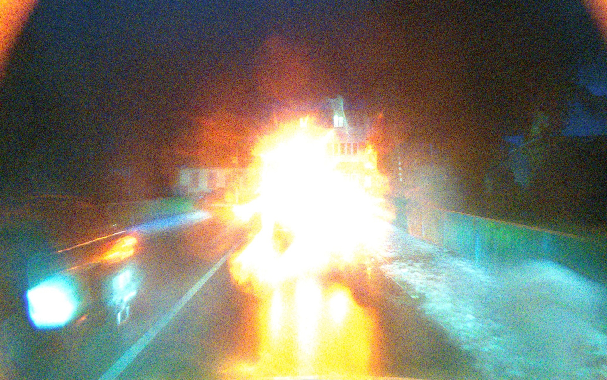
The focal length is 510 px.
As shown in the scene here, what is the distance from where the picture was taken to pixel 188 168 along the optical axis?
6244 cm

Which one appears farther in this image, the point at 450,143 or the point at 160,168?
the point at 160,168

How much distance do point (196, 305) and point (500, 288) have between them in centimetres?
436

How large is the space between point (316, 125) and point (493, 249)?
175 ft

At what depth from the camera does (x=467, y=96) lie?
21.9 meters

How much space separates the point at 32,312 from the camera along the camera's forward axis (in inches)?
141

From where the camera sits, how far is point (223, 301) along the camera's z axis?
684 centimetres

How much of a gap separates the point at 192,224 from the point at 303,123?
133 feet

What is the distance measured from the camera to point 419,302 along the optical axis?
23.0 feet

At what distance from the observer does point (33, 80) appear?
2778 centimetres

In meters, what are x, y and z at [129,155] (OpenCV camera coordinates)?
(-26.57, -4.40, 75.68)

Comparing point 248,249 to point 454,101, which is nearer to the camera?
point 248,249

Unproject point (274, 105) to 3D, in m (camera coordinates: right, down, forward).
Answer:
(-4.27, -9.69, 63.76)

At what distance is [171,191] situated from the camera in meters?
30.4

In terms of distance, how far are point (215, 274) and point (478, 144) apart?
559 inches

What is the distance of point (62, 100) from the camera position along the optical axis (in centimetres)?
3110

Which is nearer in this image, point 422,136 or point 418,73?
point 418,73

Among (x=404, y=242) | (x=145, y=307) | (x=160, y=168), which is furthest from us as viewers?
(x=160, y=168)

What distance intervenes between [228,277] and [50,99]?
27137 mm

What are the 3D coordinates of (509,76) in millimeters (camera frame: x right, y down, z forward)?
(8068, -4228, 20466)

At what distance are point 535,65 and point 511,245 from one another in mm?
15439

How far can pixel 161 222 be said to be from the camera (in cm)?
2257

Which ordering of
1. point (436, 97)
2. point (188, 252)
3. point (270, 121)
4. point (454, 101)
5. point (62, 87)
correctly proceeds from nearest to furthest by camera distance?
1. point (188, 252)
2. point (436, 97)
3. point (454, 101)
4. point (62, 87)
5. point (270, 121)
